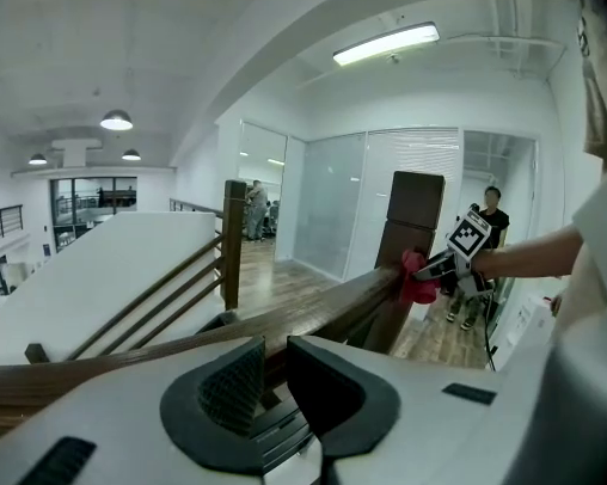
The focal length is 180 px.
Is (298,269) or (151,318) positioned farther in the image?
(298,269)

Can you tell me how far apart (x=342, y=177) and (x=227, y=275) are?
7.876 ft

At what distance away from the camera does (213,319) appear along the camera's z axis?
1.62 metres

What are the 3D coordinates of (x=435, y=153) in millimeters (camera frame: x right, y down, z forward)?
(1763, -1163, 2036)

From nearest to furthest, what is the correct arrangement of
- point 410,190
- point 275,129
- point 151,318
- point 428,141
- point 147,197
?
point 410,190
point 151,318
point 428,141
point 275,129
point 147,197

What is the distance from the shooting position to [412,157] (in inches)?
88.23

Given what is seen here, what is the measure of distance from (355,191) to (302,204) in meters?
1.14

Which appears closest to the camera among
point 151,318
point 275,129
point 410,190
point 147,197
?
point 410,190

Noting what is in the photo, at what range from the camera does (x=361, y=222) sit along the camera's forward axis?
9.295ft

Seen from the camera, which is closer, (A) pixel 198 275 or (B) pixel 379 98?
(A) pixel 198 275

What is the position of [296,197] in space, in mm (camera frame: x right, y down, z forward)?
(-121, -901, 3581)

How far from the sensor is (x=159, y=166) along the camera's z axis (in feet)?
16.27

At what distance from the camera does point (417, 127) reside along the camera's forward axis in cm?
209.0

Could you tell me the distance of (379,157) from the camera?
8.336 ft

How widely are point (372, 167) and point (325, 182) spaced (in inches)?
34.38

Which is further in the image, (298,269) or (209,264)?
(298,269)

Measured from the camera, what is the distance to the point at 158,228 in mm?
1191

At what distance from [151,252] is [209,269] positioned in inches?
22.01

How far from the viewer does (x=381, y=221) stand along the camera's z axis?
262.9 cm

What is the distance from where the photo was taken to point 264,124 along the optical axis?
8.654ft

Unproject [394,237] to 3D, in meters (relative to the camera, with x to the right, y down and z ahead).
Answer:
(0.274, -0.017, 0.524)

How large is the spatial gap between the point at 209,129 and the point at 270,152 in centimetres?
119.9

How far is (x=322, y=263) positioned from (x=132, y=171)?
23.629 ft
